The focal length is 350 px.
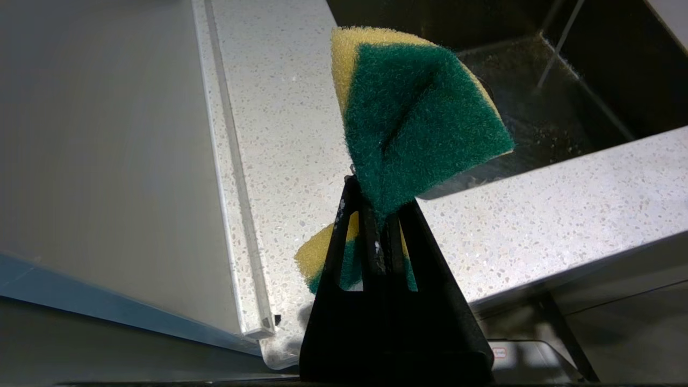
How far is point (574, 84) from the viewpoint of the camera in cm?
69.9

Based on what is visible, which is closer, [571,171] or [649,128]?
[571,171]

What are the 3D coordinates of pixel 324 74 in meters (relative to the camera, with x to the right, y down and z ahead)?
(-0.025, -0.152, 0.427)

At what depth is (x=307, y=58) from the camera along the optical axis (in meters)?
0.44

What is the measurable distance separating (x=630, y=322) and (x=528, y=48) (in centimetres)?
64.1

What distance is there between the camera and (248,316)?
25.1 cm

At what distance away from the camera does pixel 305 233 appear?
0.33 meters

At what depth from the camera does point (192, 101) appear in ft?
0.97

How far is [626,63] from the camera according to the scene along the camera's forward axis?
0.58 meters

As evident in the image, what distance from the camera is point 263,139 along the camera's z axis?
0.38 metres

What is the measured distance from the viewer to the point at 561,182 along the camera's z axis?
1.172 ft

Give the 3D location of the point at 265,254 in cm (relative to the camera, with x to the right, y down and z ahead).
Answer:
(-7.3, 5.1, 32.1)

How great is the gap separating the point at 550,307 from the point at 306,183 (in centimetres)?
94.6

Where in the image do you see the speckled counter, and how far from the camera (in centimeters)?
(279,134), 38.3 centimeters

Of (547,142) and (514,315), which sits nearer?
(547,142)

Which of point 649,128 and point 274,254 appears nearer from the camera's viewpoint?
point 274,254

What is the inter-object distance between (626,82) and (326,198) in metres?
0.59

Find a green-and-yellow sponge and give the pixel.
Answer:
[413, 118]

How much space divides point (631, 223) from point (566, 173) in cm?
7.3
